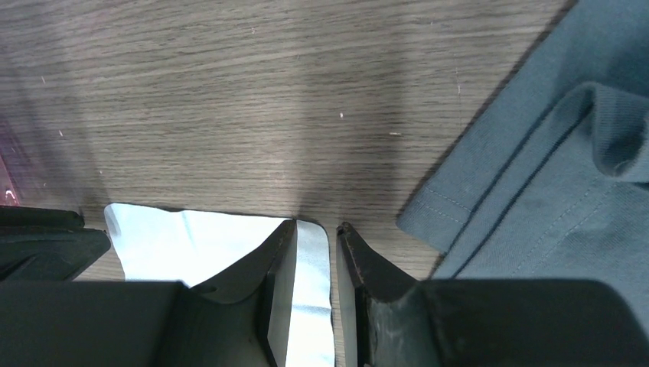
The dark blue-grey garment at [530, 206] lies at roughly 11.7cm from the camera.
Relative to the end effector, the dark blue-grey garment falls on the right.
